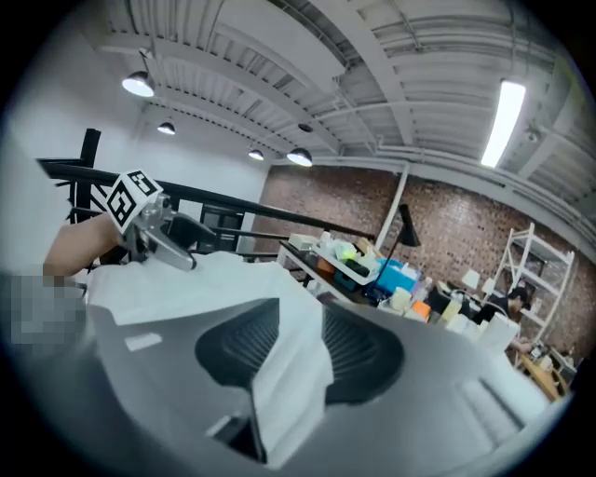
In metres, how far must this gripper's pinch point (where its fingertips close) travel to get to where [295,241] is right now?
0.956

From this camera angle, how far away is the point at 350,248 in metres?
0.794

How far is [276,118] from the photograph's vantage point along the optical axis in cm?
309.9

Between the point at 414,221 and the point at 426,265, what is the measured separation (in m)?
0.810

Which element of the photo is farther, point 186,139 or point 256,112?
point 186,139

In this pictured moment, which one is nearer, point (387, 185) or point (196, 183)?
point (387, 185)

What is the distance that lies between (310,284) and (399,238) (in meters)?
1.349

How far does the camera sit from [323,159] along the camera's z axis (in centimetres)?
377.2

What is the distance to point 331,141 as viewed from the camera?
311.3 centimetres

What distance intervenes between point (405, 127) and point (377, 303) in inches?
94.82

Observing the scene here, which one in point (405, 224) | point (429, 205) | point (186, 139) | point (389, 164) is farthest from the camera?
point (186, 139)

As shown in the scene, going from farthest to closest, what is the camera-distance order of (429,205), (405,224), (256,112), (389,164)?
(256,112) > (389,164) > (429,205) > (405,224)

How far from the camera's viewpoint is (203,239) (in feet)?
0.824

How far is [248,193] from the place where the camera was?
6082 mm

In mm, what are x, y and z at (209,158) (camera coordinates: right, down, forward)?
(-3477, -2827, 4521)

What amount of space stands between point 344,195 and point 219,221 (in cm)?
554.9

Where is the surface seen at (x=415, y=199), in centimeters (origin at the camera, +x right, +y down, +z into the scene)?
(213.8, -59.0, 211.9)

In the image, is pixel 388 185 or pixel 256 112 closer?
pixel 388 185

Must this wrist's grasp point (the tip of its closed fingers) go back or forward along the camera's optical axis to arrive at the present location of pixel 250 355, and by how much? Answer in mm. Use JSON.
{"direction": "back", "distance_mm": 33}

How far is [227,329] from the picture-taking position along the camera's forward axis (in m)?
0.069

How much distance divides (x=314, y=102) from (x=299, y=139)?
76.91 inches

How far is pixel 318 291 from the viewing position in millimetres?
1741

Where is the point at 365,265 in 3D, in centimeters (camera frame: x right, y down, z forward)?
(35.6, 18.0, 70.8)

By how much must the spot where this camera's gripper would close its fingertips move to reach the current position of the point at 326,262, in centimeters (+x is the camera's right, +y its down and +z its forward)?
(16.3, 12.6, 70.0)

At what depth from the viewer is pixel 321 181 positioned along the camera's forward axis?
3.887 meters

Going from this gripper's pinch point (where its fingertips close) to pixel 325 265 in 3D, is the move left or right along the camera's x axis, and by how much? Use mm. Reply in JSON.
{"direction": "right", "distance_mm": 159}

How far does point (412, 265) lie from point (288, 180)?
15.387 ft
